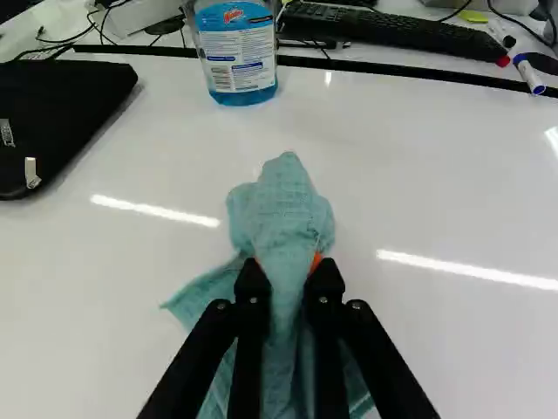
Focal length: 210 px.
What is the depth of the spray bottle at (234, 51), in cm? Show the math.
Real span ≈ 10.4 cm
Endpoints: (198, 53), (276, 50)
Span in the image = √((276 - 198)² + (53 - 50)²) = 78 px
Distance from the camera = focal length × real span / span in the image = 210 × 10.4 / 78 = 28.0 cm
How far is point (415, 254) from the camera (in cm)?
21.0
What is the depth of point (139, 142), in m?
0.292
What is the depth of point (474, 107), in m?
0.331
